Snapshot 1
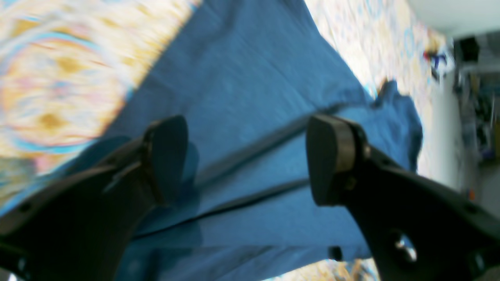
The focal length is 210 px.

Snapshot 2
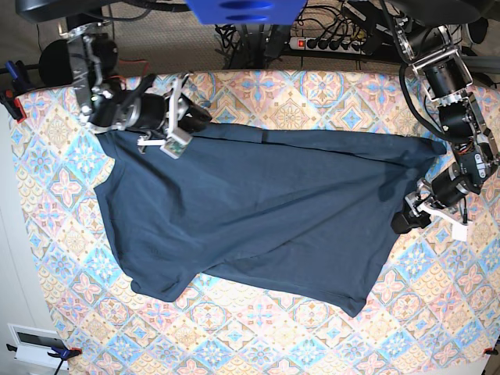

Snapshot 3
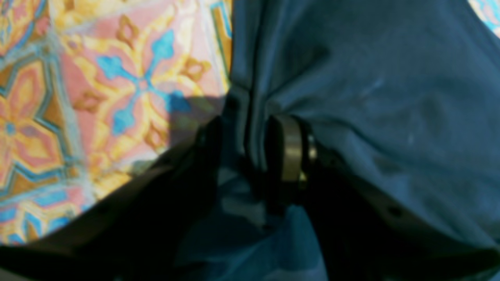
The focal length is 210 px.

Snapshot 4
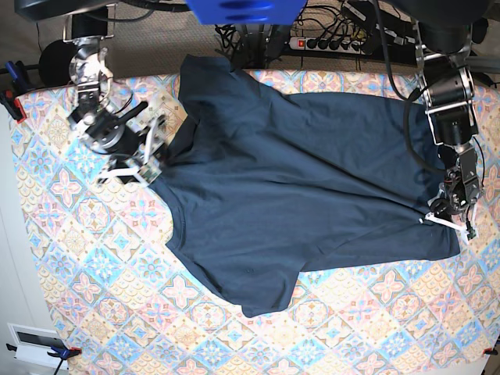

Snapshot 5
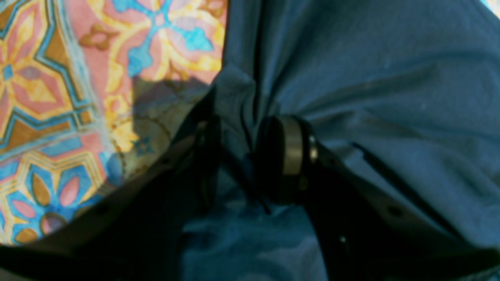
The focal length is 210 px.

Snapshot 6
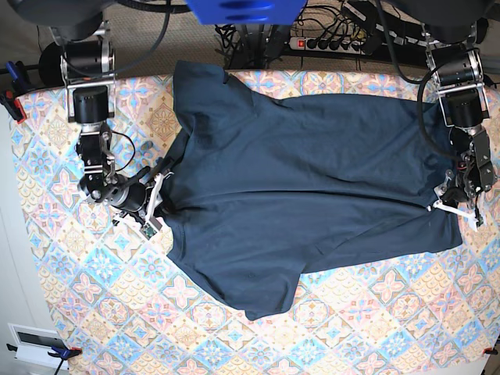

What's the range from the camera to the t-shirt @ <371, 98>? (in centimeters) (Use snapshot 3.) 11.0 centimetres
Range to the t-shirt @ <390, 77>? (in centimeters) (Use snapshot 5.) 11.5 centimetres
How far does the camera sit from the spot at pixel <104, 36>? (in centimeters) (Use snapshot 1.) 17.3 centimetres
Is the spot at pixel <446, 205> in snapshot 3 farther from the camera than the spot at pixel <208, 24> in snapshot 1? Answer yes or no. No
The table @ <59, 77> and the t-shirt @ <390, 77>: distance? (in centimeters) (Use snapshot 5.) 18.0 centimetres
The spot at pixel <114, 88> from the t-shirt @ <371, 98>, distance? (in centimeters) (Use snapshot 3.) 14.1 centimetres
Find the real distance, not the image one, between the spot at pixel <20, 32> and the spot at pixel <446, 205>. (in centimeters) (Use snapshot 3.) 25.7 centimetres
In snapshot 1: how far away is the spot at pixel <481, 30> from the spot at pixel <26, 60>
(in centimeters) 120.6 centimetres
